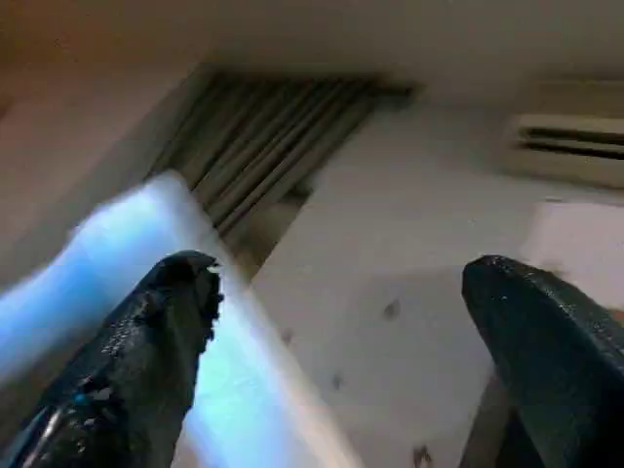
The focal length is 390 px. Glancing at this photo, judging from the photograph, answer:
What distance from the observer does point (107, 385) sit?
0.06 m

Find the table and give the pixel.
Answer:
(136,244)
